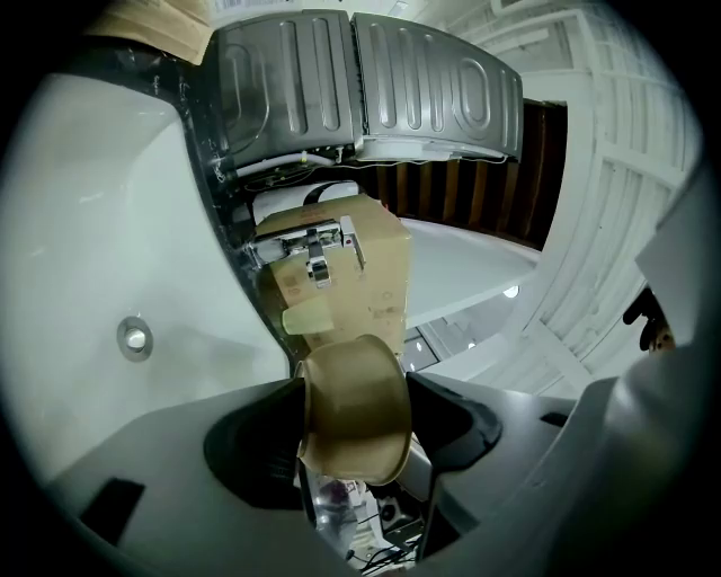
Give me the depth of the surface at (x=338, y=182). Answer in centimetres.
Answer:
Roughly 118.4 cm.
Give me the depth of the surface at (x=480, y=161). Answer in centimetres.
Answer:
Roughly 110.8 cm.
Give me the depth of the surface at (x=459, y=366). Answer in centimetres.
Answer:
Roughly 143.2 cm.
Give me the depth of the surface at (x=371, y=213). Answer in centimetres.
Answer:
Roughly 48.1 cm.
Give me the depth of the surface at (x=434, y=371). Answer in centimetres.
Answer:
Roughly 143.9 cm.
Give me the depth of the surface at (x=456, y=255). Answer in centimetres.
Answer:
Roughly 138.8 cm.
